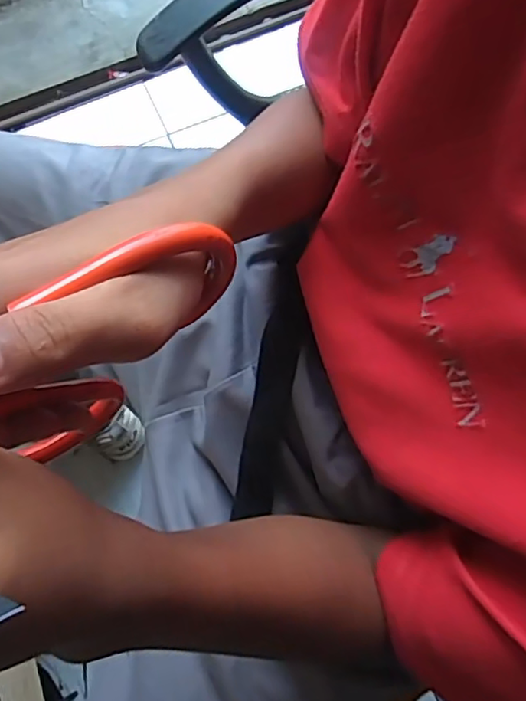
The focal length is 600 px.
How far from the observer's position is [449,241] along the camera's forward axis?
0.987 feet

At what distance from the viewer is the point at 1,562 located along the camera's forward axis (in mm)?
144

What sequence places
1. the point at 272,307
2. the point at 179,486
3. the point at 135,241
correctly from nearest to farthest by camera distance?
the point at 135,241 → the point at 272,307 → the point at 179,486

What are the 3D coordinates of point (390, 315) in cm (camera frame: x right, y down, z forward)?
(6.4, -2.2, 33.6)

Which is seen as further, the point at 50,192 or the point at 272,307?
the point at 50,192

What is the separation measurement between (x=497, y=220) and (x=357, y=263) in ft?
0.29

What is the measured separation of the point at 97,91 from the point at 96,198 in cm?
73.0

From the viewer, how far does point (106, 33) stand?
3.554ft

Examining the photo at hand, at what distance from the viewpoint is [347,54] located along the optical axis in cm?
32.4

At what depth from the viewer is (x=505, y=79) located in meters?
0.24

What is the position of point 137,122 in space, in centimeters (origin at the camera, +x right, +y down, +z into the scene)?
(-23.5, -42.9, 106.0)

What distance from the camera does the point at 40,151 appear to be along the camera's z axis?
492mm

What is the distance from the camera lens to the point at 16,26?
107.3cm

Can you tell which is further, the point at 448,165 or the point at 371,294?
the point at 371,294

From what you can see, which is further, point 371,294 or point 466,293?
point 371,294

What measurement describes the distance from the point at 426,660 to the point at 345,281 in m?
0.19

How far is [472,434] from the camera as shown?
11.87 inches

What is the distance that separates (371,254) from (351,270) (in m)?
0.02

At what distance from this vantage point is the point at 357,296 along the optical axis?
0.35 meters

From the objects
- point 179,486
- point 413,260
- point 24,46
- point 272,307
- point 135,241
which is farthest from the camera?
point 24,46

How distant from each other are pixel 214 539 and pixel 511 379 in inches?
5.47

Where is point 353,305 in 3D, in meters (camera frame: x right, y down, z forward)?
(0.048, -0.028, 0.351)

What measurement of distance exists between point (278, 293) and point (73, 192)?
0.660 ft
